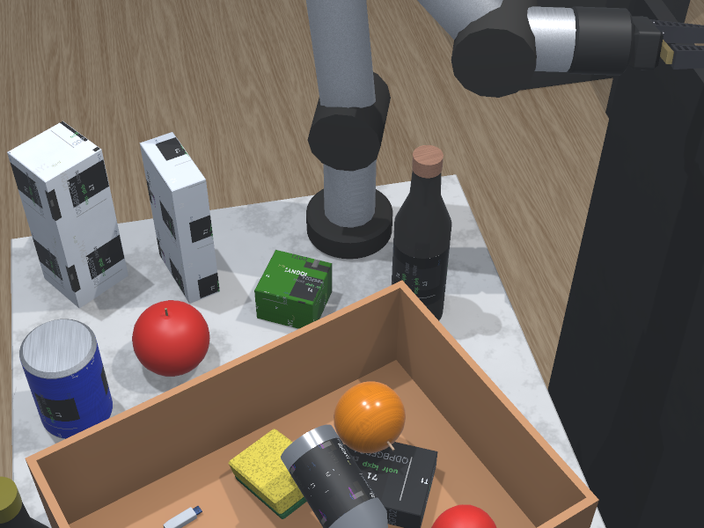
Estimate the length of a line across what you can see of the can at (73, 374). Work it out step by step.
Physical size ≈ 7.2 cm
Edge pixels: (30, 389), (102, 365)
Apparent size = sqrt((102 - 30)^2 + (389 - 365)^2) = 76 px
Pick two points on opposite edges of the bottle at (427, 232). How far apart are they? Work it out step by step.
Physical size ≈ 5.7 cm
Edge pixels: (394, 230), (450, 234)
Apparent size = sqrt((450 - 394)^2 + (234 - 230)^2) = 56 px
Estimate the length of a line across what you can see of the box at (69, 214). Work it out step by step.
Physical size ≈ 9.7 cm
Edge pixels: (29, 227), (112, 202)
Apparent size = sqrt((112 - 29)^2 + (227 - 202)^2) = 87 px
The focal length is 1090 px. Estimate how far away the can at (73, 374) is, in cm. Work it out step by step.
Depth = focal length * physical size / apparent size = 1090 * 7.2 / 76 = 103.3 cm
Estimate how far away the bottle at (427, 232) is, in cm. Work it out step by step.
Depth = focal length * physical size / apparent size = 1090 * 5.7 / 56 = 110.9 cm
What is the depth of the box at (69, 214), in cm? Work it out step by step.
Depth = focal length * physical size / apparent size = 1090 * 9.7 / 87 = 121.5 cm
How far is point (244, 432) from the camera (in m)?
1.106
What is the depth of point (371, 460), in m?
1.056
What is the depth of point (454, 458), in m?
1.094
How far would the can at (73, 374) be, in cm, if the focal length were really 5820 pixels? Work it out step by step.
Depth = focal length * physical size / apparent size = 5820 * 7.2 / 76 = 551.4 cm
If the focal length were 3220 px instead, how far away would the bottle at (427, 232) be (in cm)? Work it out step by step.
Depth = focal length * physical size / apparent size = 3220 * 5.7 / 56 = 327.8 cm
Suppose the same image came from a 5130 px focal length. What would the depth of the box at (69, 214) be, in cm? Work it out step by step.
Depth = focal length * physical size / apparent size = 5130 * 9.7 / 87 = 572.0 cm
